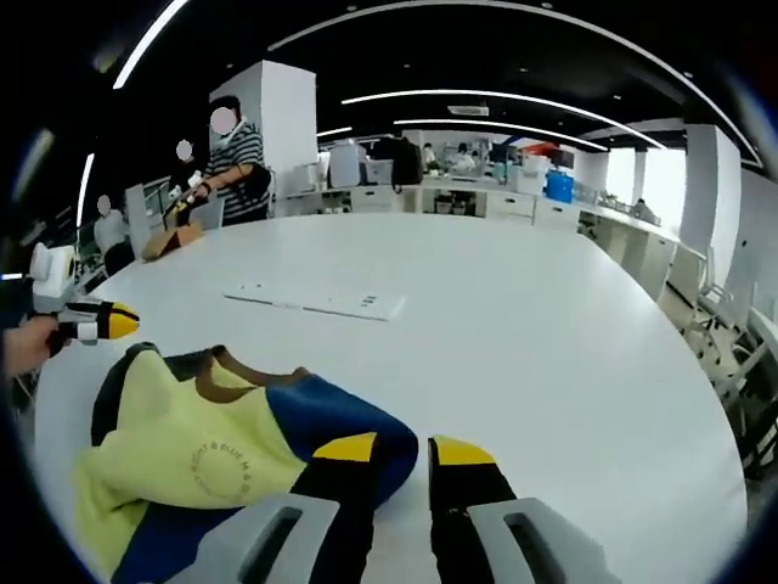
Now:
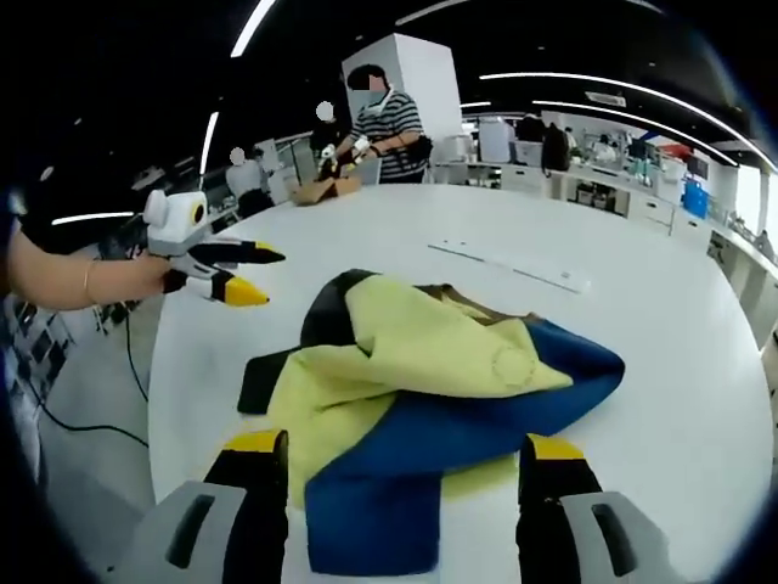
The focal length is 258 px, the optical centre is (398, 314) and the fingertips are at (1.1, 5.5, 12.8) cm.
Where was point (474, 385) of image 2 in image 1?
[183, 496]
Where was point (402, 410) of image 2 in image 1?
[153, 518]
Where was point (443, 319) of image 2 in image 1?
[164, 408]
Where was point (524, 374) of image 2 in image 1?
[238, 481]
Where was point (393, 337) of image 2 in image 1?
[123, 437]
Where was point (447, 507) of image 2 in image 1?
out of view
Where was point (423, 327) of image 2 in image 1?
[148, 421]
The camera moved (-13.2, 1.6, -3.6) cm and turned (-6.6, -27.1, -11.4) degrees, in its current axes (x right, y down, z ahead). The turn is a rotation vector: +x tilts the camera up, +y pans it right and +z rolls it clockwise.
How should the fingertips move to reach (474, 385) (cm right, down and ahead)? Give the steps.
Same point in image 1: (183, 496)
Lens distortion: too large to triangulate
Depth by eye ≈ 16.7 cm
Right of the camera ≈ 5.2 cm
Down from the camera ≈ 4.8 cm
Offset = (right, down, depth) − fingertips = (5.2, 4.8, 16.7) − (1.1, 5.5, 12.8) = (4.1, -0.7, 3.9) cm
Would closing now pinch that exact spot? no
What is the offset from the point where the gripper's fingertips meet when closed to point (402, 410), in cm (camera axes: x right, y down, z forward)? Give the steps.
Same point in image 1: (153, 518)
Lens distortion: too large to triangulate
Depth by eye ≈ 19.0 cm
Right of the camera ≈ 0.4 cm
Down from the camera ≈ 7.4 cm
Offset = (right, down, depth) − fingertips = (0.4, 7.4, 19.0) − (1.1, 5.5, 12.8) = (-0.7, 1.9, 6.2) cm
Would closing now pinch that exact spot? no
